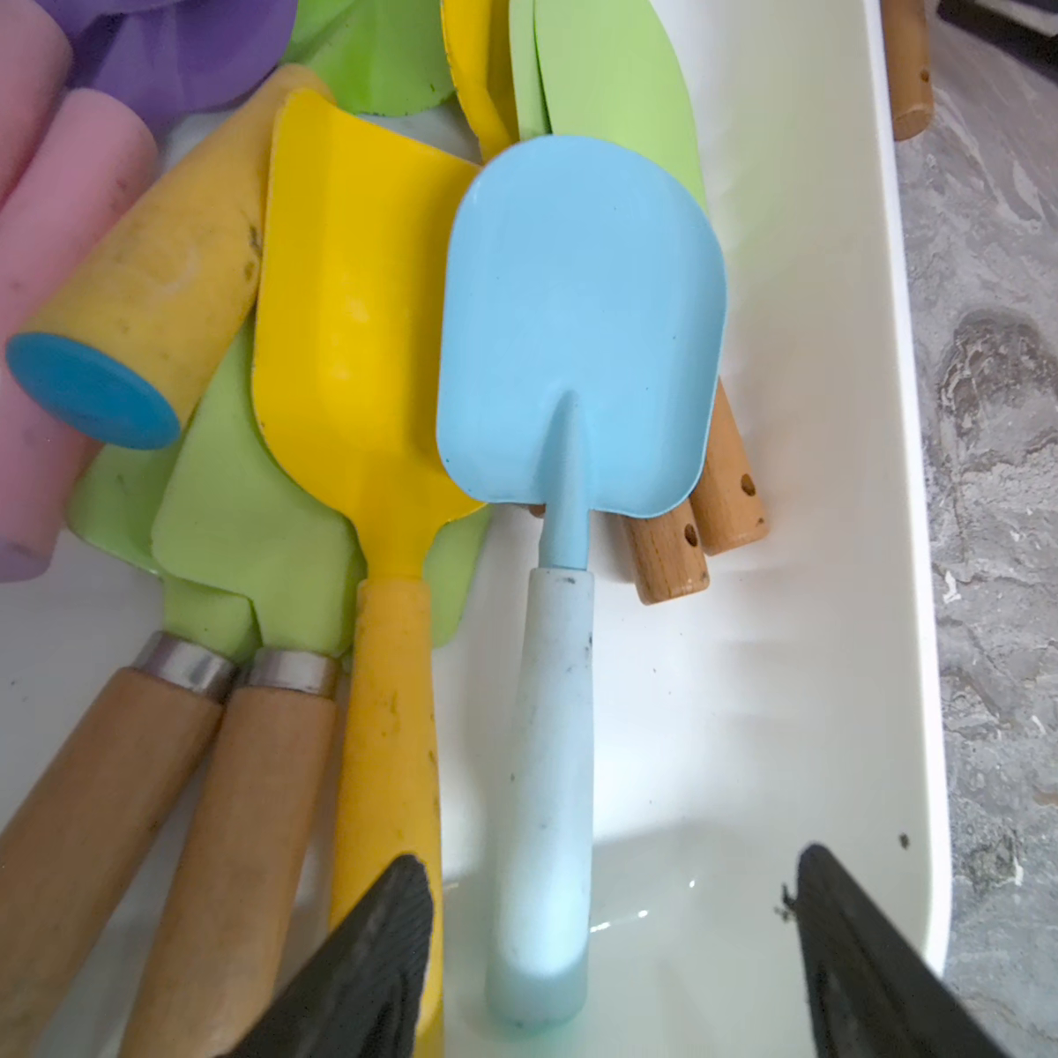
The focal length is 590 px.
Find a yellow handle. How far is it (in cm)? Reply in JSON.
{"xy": [390, 762], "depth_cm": 12.8}
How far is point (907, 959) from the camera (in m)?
0.070
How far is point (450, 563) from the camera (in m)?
0.158
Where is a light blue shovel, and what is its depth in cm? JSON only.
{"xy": [584, 266], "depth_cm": 14.3}
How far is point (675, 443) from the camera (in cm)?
15.7
